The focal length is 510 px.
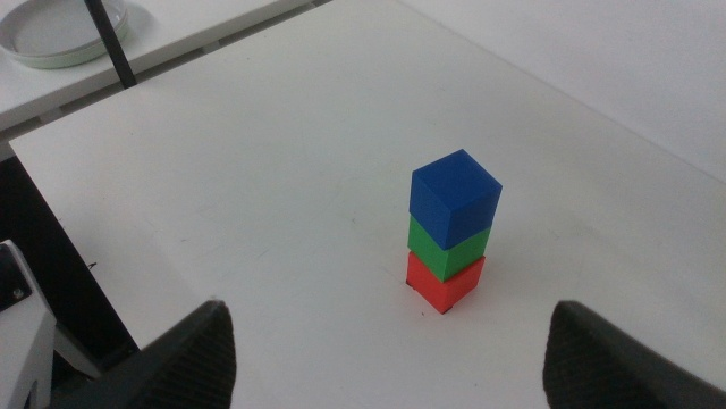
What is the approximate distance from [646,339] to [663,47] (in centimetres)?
31.6

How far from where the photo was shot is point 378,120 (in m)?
0.662

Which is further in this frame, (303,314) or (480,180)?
(303,314)

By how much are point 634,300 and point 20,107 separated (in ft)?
2.492

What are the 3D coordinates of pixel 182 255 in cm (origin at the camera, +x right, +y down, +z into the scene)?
(-17.7, 4.9, 52.3)

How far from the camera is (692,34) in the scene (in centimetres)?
52.9

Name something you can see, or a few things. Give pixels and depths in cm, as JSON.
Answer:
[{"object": "white dish", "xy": [62, 27], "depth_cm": 77.6}, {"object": "dark pole", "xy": [111, 41], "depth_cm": 65.0}]

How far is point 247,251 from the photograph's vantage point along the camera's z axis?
52.7 cm

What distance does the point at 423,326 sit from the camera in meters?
0.472

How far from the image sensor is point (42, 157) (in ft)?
2.018

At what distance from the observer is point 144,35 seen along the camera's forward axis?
2.572 ft

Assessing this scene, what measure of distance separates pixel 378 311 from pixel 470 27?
48.1 cm

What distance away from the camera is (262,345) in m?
0.460

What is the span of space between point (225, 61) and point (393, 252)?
0.406 metres

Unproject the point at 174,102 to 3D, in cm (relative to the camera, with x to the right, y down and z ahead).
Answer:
(-24.0, -13.8, 68.2)

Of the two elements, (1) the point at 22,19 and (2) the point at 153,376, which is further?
(1) the point at 22,19

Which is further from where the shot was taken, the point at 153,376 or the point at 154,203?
the point at 154,203

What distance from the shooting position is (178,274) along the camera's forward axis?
0.509 meters
